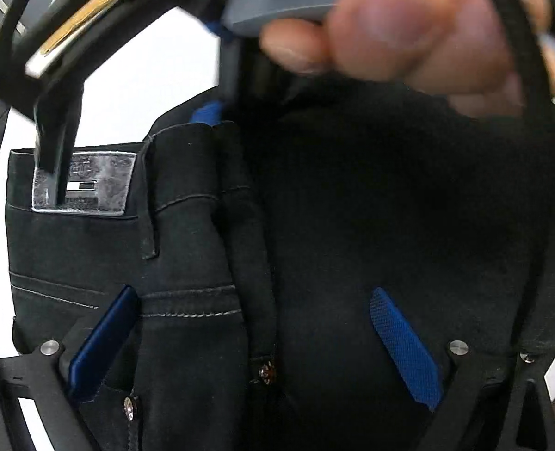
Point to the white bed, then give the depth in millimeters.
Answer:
(169, 61), 274 millimeters

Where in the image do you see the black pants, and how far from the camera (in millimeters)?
[354, 231], 138 millimeters

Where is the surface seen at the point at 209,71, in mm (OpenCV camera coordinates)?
(-63, -148, 242)

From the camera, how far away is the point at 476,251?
127 millimetres

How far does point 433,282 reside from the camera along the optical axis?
0.125 m

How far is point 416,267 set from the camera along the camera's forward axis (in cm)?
12.9

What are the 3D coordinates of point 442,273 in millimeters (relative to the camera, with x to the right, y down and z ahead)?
(84, 25, 126)

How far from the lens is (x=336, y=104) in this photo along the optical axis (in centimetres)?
16.7

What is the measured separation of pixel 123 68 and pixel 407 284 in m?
0.404

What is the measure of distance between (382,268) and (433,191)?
57 millimetres

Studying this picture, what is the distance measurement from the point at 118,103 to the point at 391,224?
30.0cm

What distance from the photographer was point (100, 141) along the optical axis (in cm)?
24.3

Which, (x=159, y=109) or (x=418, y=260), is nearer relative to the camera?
(x=418, y=260)

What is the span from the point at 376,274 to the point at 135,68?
1.167ft

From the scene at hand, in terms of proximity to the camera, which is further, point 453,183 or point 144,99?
point 144,99

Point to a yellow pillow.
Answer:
[77,23]

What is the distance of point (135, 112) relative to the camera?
0.806 ft

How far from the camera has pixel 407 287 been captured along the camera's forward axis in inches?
4.90

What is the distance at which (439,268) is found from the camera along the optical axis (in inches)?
5.02
